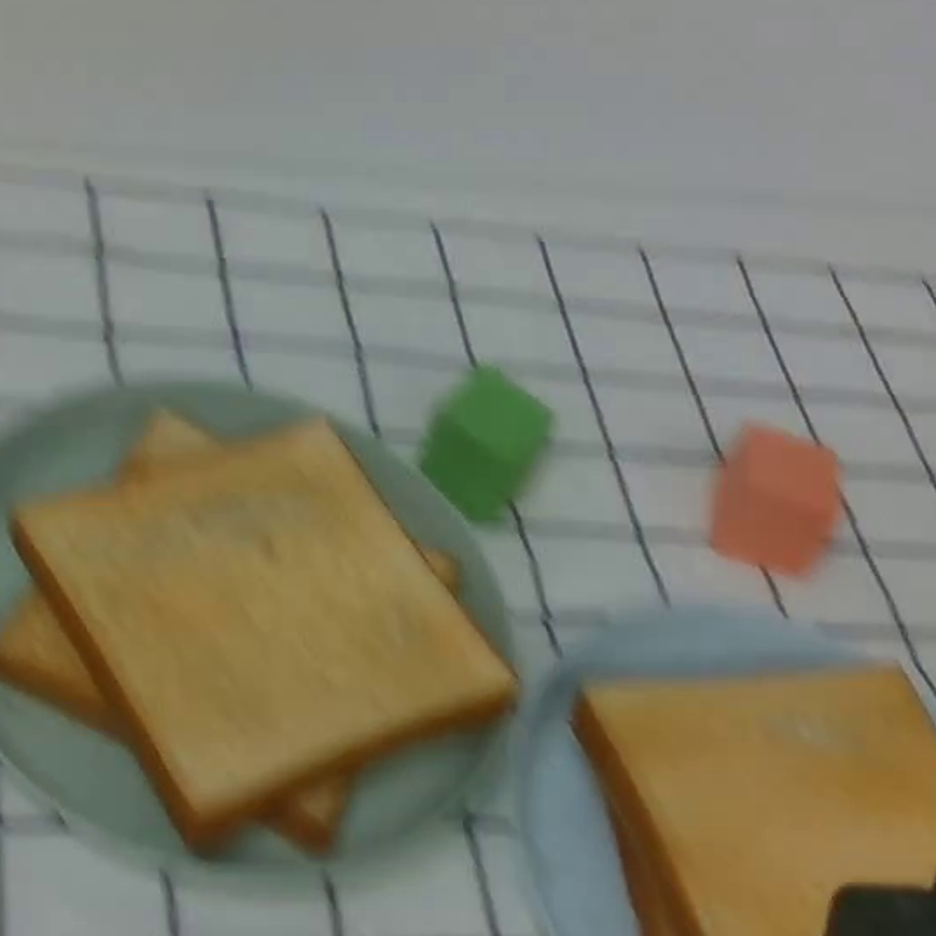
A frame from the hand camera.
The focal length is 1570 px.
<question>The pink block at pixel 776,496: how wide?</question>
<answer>4.6 centimeters.</answer>
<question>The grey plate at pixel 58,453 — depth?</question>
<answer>55.3 centimeters.</answer>
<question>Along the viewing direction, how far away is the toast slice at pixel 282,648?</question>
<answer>48.1 centimeters.</answer>
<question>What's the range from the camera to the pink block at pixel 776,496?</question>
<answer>58.1 centimeters.</answer>
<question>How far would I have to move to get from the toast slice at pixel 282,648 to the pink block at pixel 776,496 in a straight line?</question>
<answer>21.3 centimeters.</answer>
